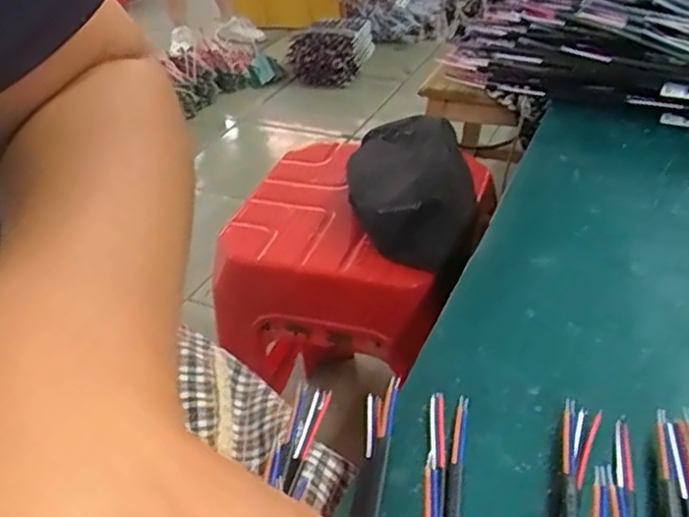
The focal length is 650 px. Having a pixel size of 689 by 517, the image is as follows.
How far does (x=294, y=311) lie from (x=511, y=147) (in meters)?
0.591

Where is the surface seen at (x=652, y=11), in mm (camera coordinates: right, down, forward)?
(192, -154, 401)

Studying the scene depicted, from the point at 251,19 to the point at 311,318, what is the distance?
7.249 ft

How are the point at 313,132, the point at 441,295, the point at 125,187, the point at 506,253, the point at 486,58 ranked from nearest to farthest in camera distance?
the point at 125,187 < the point at 506,253 < the point at 441,295 < the point at 486,58 < the point at 313,132

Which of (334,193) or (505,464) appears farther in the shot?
(334,193)

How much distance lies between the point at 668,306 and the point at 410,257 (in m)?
0.407

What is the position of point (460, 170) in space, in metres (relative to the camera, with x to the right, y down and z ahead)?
(0.121, -0.091, 0.672)

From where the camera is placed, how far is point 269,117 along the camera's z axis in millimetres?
2122

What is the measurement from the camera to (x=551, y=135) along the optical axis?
39.6 cm

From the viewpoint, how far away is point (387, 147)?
773 millimetres

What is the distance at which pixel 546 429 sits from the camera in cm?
21.9

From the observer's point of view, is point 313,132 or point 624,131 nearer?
point 624,131

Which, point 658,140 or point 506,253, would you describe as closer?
point 506,253

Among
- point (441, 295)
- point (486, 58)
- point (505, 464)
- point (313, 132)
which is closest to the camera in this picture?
point (505, 464)

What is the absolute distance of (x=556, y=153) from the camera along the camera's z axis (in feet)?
1.230

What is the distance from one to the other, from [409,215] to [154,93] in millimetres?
405

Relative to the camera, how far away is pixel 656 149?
358 millimetres

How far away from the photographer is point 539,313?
26.2 centimetres

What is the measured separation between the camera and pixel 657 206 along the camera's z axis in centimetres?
31.3

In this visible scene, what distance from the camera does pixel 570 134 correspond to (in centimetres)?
39.0

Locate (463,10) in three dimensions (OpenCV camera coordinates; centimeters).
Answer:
(18.7, -39.0, 101.6)

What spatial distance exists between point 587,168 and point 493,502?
0.725 feet

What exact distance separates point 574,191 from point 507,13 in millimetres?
650
